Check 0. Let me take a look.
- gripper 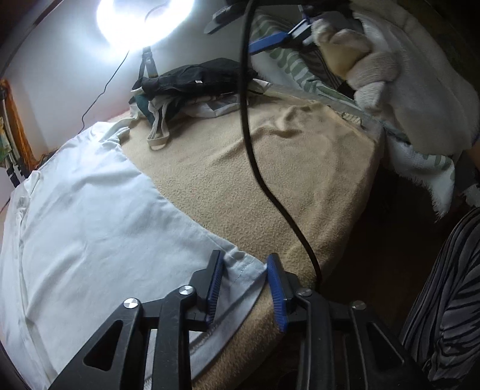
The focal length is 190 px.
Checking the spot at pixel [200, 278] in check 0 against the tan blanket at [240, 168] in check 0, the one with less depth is the spot at pixel [200, 278] in check 0.
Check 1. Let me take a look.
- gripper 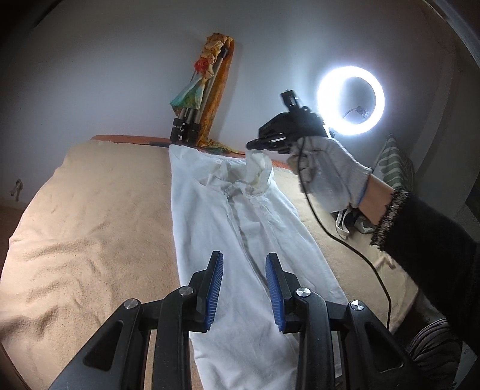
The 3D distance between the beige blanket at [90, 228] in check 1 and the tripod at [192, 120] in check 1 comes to 14.7 inches.
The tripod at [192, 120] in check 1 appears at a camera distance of 17.4 inches.
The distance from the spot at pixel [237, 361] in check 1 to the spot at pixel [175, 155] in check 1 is 15.4 inches.
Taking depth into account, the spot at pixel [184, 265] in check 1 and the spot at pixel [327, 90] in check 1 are 24.1 inches apart.
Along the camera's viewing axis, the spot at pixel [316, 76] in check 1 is 18.2 inches out.
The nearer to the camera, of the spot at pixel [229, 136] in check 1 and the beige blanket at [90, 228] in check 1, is the beige blanket at [90, 228] in check 1.
